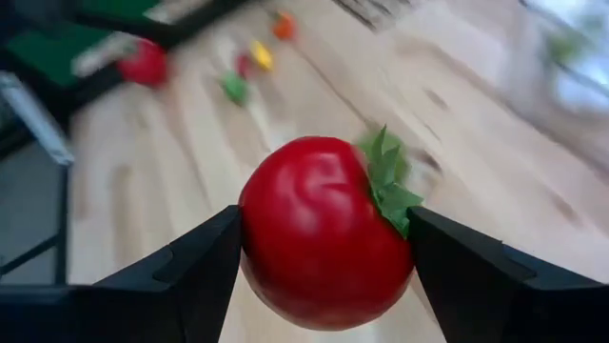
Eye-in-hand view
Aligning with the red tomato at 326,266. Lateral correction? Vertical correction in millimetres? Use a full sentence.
For the TCP to aim directly at the red tomato at 326,266, the required in-plane correction is 4mm to the left and 1mm down.
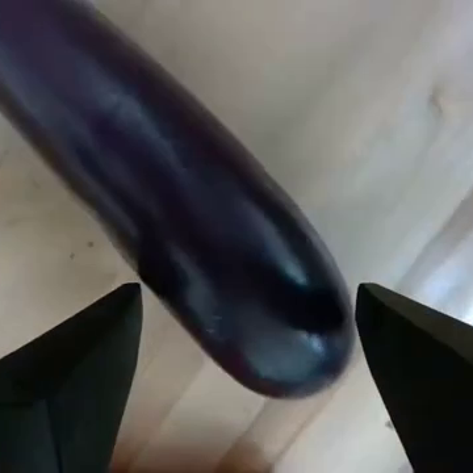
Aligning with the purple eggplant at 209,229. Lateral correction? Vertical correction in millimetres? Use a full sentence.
For the TCP to aim directly at the purple eggplant at 209,229, the required in-plane correction is 13mm to the left and 26mm up.
